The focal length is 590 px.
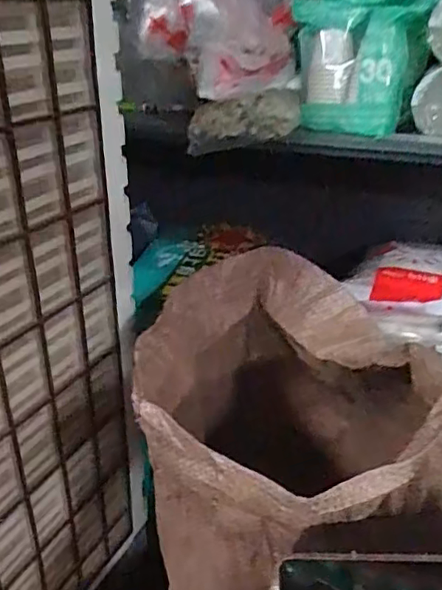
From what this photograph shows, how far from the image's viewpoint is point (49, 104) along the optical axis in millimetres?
560

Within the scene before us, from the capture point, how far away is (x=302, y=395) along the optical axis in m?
0.790

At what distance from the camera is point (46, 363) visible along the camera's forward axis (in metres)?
0.609

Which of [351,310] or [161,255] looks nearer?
[351,310]

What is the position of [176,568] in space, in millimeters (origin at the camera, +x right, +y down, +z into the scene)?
(-39, 246, 503)

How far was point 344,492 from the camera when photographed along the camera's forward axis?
374 mm

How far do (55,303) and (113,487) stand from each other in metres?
0.319

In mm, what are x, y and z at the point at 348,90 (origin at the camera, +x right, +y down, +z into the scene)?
(149, -237, 755)

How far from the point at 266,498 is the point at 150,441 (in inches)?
4.52

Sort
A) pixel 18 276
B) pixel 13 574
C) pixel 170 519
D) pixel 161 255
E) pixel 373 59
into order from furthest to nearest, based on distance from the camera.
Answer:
pixel 161 255 > pixel 373 59 > pixel 13 574 > pixel 18 276 > pixel 170 519

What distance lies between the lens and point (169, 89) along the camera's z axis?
92.1 cm

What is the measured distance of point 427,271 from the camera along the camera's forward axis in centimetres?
87.9

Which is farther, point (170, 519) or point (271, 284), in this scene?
point (271, 284)

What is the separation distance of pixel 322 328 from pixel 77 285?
0.893ft

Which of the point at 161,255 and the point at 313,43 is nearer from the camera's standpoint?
the point at 313,43

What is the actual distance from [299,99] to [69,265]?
390 mm

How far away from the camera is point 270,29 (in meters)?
0.867

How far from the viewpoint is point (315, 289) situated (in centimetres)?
70.4

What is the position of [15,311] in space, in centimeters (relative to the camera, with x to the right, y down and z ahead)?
(-19.6, 1.6, 55.4)

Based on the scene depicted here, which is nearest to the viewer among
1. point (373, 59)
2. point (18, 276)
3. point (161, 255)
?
point (18, 276)

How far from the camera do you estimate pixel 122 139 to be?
0.697m

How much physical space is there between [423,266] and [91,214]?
0.496 meters
